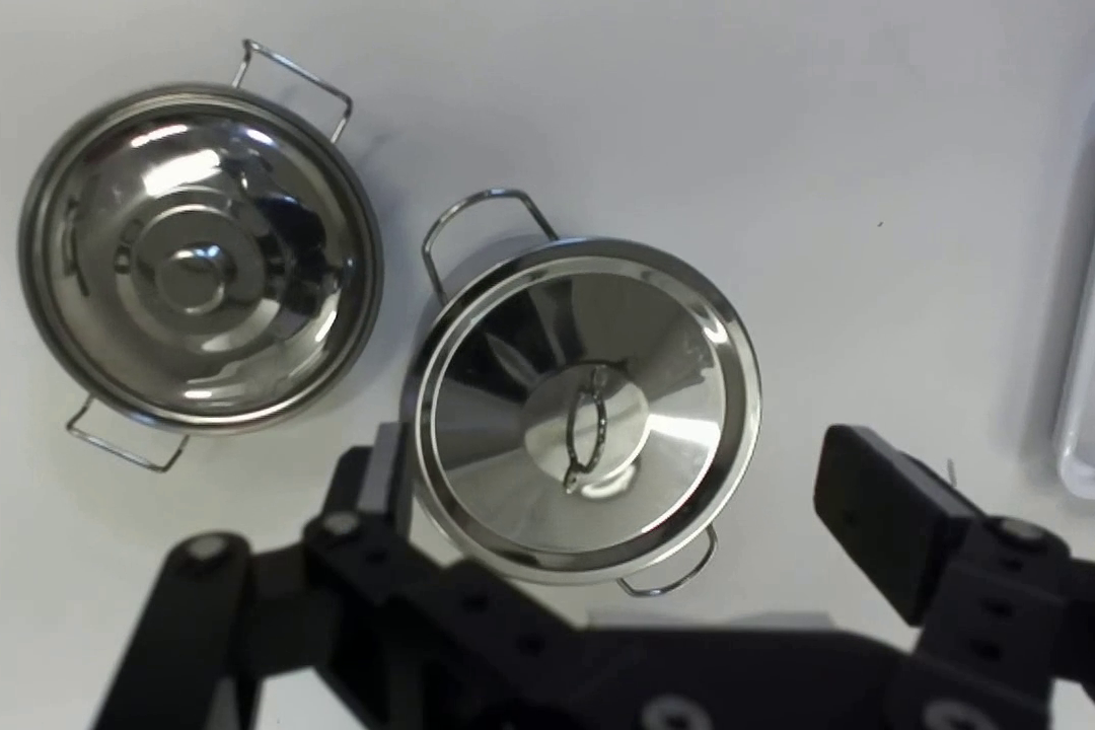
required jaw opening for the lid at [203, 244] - 10.2 cm
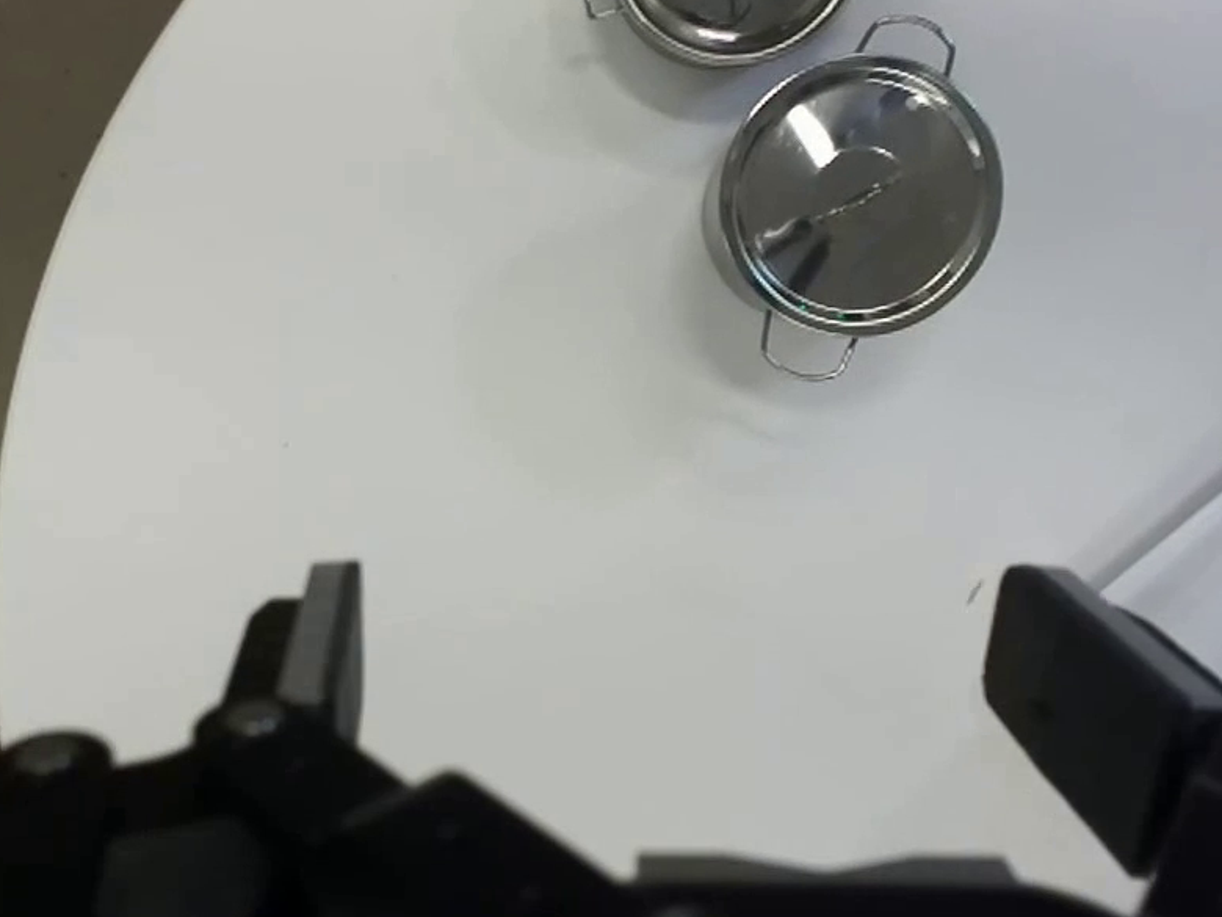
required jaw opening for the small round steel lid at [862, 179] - 9.6 cm
